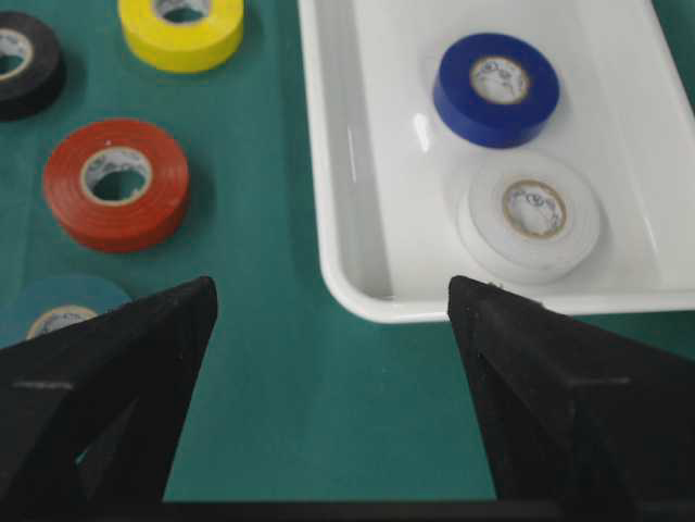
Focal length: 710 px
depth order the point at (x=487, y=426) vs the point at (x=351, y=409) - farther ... point at (x=351, y=409)
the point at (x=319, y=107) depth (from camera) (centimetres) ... 36.8
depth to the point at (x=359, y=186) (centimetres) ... 40.4
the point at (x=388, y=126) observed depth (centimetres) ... 42.5
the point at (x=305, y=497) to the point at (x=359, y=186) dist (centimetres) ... 17.4
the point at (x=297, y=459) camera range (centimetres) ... 33.5
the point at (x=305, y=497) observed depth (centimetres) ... 32.8
